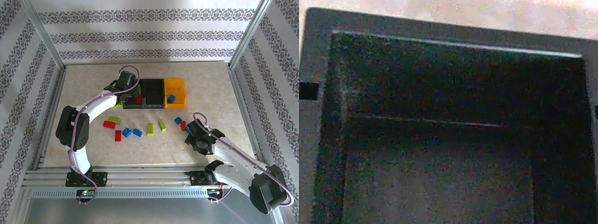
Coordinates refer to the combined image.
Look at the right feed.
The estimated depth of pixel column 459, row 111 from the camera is 0.240m.
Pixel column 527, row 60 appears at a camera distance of 0.193m.
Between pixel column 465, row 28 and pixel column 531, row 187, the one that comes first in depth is pixel column 465, row 28.
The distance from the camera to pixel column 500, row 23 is 0.288m.
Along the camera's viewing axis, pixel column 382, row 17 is 0.185m out.
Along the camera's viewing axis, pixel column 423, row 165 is 0.242m out.
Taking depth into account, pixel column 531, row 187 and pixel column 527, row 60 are 0.082m apart.
